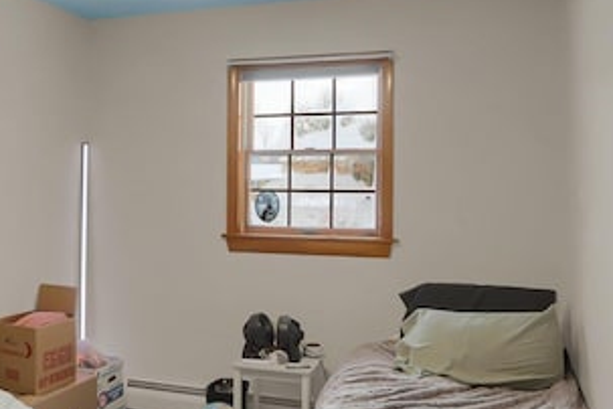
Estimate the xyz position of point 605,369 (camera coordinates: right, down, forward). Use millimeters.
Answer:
(1066, 595, 2463)

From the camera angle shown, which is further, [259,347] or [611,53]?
[259,347]

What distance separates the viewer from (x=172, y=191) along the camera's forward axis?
4.15 metres

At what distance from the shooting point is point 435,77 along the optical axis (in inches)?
149

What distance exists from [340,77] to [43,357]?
7.87ft

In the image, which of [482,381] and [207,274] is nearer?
[482,381]

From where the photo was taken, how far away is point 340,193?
4.01 m

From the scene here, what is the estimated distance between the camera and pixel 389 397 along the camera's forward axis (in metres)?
2.71

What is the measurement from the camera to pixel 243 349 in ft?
12.5

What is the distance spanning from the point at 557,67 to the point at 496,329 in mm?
1499

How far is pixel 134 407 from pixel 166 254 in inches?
41.5

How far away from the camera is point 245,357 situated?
3653 mm

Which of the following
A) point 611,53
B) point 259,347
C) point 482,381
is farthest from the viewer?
point 259,347

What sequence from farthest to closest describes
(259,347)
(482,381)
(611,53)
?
1. (259,347)
2. (482,381)
3. (611,53)

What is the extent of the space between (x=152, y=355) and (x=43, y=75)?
6.46 ft

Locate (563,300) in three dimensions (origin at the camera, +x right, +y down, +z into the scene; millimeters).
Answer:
(1356, 513, 3616)

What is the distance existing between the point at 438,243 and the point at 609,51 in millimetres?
1624

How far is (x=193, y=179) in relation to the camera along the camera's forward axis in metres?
4.12

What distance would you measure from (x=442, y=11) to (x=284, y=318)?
201 cm

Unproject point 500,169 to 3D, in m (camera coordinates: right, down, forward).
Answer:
(1.07, -0.20, 3.71)

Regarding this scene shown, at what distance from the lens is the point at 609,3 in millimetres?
2378

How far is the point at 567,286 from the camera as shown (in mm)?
3499
